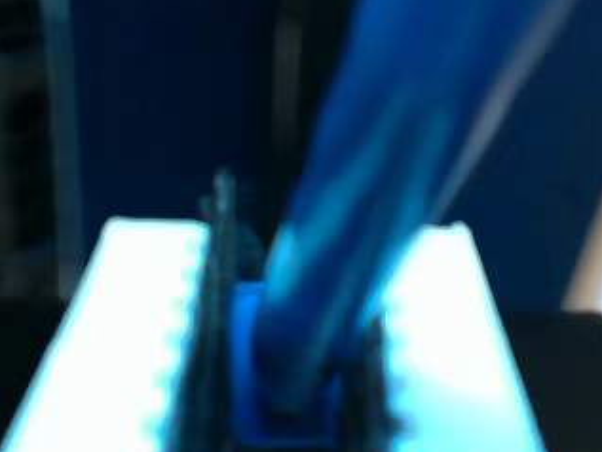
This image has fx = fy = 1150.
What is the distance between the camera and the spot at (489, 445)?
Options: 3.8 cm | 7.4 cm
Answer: 7.4 cm
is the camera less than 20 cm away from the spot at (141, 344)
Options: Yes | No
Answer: Yes
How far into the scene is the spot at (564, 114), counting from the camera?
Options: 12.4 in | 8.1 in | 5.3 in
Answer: 12.4 in
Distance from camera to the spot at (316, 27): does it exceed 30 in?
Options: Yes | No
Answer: No
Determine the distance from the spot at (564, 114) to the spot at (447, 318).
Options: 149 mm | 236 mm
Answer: 236 mm
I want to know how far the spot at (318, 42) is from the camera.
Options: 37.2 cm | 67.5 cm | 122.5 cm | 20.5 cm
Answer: 37.2 cm
